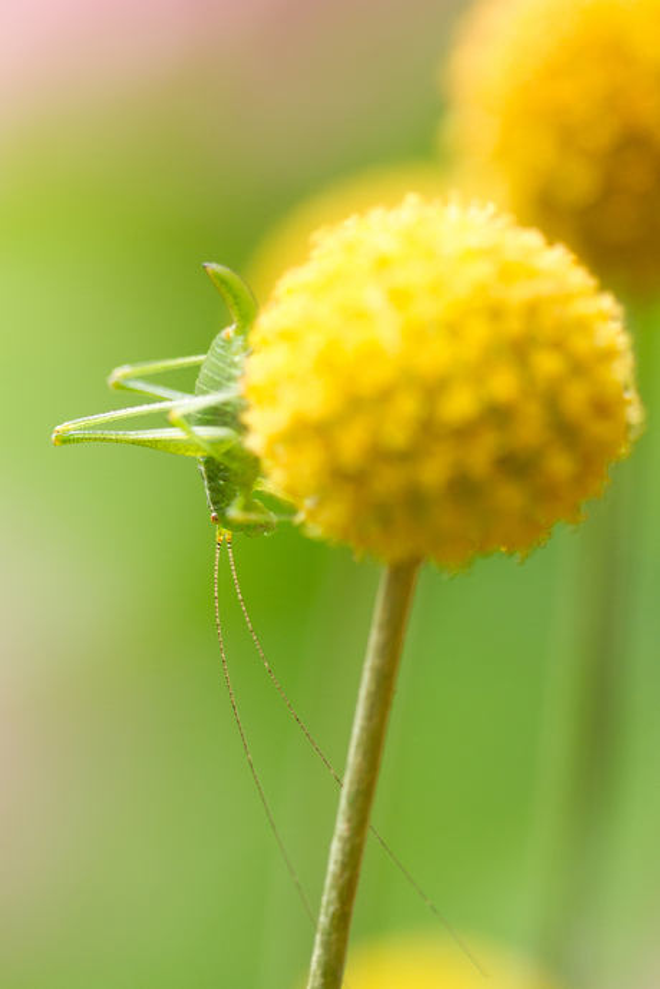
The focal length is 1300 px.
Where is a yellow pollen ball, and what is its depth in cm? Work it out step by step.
Position in the image: (438, 384)
Edges: (246, 379), (636, 393)
Span in pixels = sqrt((636 - 246)**2 + (393 - 379)**2) = 390 px
True span ~ 2.5 cm
Depth = focal length * true span / span in pixels = 1300 * 2.5 / 390 = 8.3 cm
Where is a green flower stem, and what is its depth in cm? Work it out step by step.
Position in the image: (362, 773)
Edges: (322, 988), (399, 564)
Span in pixels = sqrt((399 - 322)**2 + (988 - 564)**2) = 431 px
True span ~ 2.7 cm
Depth = focal length * true span / span in pixels = 1300 * 2.7 / 431 = 8.1 cm
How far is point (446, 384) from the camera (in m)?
0.082
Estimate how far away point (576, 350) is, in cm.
8.5
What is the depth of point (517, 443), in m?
0.083
